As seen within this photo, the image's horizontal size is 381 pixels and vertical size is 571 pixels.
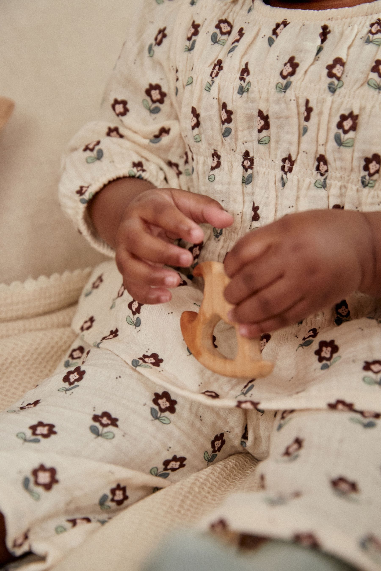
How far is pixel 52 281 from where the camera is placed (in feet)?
2.61

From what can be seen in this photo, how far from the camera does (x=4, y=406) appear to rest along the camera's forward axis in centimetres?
65

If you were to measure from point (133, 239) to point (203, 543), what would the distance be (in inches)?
12.1

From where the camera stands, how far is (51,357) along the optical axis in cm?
73

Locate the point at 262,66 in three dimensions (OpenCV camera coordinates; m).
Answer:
(0.08, -0.26, 0.57)

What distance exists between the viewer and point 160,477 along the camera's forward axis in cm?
54

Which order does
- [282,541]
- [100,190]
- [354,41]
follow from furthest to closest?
1. [100,190]
2. [354,41]
3. [282,541]

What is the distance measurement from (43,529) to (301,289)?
0.32m

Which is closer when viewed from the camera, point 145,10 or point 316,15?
point 316,15

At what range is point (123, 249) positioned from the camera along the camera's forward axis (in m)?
0.55

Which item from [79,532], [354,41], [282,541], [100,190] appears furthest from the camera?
[100,190]

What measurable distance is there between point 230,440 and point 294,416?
0.44ft

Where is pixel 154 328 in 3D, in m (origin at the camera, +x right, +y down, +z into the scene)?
(-0.04, 0.05, 0.60)

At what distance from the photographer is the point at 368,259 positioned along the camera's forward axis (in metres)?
0.44

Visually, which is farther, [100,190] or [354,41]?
[100,190]

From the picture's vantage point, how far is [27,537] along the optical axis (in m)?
0.44

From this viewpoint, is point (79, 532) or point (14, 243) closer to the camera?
point (79, 532)

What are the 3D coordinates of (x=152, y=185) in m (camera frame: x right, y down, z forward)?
(-0.05, -0.14, 0.70)

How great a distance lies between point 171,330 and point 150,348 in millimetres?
34

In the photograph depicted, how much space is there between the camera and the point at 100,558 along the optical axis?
396mm

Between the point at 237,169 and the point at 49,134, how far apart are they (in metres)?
0.37

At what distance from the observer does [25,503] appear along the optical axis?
436mm

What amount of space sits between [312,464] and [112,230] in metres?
0.40
